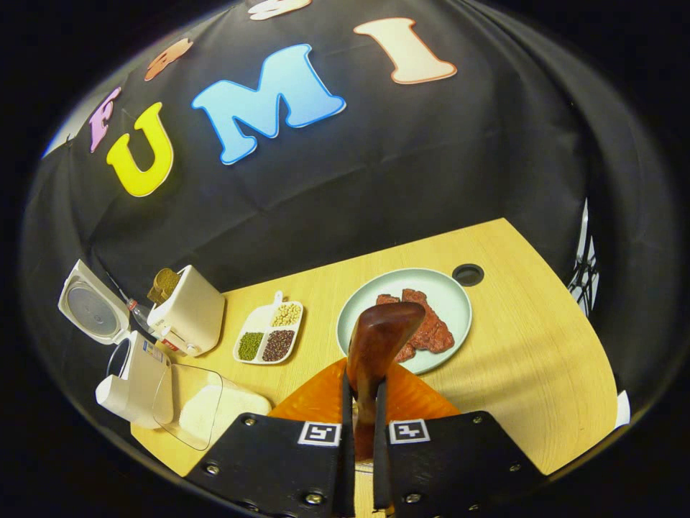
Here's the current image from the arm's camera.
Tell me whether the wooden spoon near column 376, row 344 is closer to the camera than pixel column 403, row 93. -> yes
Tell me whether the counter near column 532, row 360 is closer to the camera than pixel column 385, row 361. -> no
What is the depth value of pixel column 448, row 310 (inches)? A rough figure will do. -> It's roughly 12 inches from the lens.
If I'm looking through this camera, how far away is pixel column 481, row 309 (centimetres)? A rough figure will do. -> Maybe 29 centimetres.
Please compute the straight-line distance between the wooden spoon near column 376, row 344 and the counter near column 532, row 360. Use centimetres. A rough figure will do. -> Straight line: 26 centimetres.
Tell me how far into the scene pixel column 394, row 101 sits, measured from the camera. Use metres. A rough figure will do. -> I'd say 0.38 metres.
